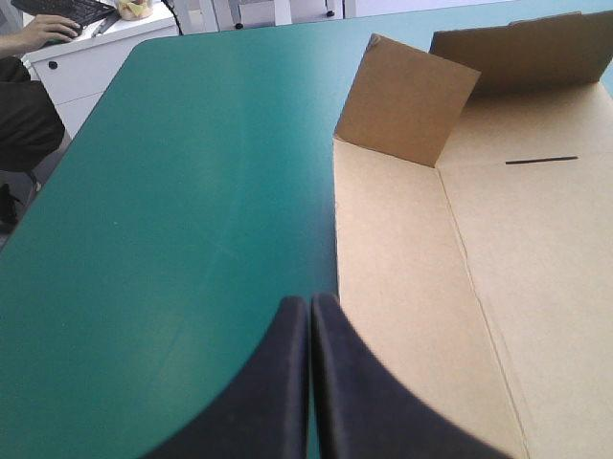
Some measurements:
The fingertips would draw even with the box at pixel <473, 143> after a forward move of 313 mm.
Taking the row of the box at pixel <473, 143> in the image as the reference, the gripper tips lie below it.
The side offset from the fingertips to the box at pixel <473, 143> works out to 153 mm to the right.
